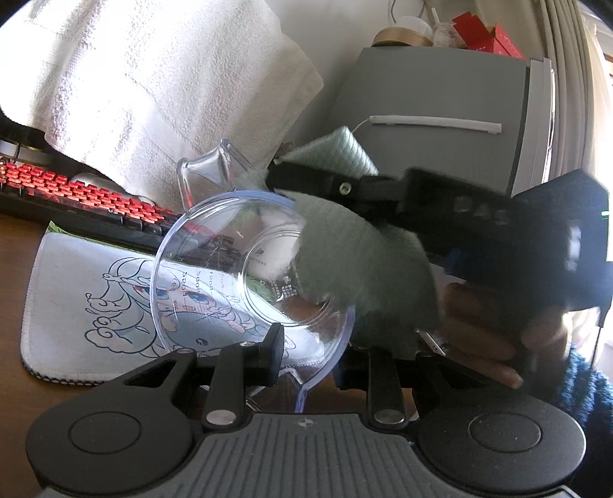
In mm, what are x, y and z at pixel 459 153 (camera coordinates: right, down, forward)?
(288, -214, 451)

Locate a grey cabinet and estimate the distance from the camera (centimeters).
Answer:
[441, 96], 48.4 centimeters

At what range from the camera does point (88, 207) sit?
0.686ft

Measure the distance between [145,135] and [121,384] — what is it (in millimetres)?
380

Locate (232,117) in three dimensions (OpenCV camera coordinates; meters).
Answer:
(-0.125, -0.251, 0.418)

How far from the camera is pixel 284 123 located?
525 millimetres

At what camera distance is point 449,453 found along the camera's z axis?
0.045 metres

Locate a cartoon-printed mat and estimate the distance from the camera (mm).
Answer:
(87, 307), 113 mm

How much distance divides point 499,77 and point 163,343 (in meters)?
0.716

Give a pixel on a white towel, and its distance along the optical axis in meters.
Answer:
(152, 96), 0.297 meters

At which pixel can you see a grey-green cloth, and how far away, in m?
(363, 269), 0.113 m

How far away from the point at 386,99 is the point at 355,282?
0.625m

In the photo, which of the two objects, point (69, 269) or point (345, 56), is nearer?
point (69, 269)

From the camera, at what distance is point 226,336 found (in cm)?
13.2

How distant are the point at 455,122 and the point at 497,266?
49.6 cm

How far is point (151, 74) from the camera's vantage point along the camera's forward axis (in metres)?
0.276

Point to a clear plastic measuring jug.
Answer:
[214,275]

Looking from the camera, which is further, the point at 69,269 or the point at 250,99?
the point at 250,99

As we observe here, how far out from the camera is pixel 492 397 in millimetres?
61

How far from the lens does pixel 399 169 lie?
1.722 feet

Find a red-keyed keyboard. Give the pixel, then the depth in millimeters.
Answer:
(76,191), 227 millimeters

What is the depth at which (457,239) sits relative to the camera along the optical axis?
0.335 feet

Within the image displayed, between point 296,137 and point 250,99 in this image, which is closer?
point 250,99
